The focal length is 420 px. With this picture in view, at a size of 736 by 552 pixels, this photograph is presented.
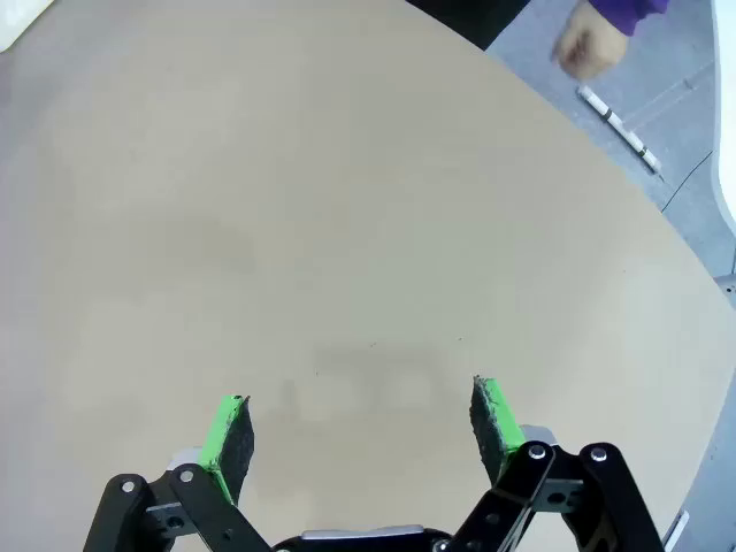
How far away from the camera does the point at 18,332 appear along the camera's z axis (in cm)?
22.6

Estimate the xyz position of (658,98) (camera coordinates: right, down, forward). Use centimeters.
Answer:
(135.5, -87.3, 147.9)

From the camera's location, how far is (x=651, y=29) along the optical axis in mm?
1590

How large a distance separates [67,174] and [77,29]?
158 mm

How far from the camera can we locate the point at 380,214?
0.930ft

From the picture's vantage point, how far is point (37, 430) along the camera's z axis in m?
0.22

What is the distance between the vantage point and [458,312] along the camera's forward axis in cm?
28.3

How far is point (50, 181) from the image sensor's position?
0.802ft

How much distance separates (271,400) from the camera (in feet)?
0.84

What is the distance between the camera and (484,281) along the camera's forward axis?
290 millimetres

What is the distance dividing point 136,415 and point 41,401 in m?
0.08

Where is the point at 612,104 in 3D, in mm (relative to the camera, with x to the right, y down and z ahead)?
(999, -741, 1397)

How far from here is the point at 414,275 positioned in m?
0.28

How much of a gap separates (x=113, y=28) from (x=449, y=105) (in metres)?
0.30

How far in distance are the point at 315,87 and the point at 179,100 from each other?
104 mm

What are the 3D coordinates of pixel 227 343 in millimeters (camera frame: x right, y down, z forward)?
(-90, 37, 255)

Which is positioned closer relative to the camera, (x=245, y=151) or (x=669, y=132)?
(x=245, y=151)

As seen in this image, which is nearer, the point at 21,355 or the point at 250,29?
the point at 21,355

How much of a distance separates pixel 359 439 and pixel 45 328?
0.771 feet

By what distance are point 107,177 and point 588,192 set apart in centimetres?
38.1

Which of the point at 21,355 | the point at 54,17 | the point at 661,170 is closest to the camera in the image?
the point at 21,355

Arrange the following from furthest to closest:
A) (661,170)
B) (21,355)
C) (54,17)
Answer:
(661,170), (54,17), (21,355)

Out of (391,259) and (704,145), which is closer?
(391,259)
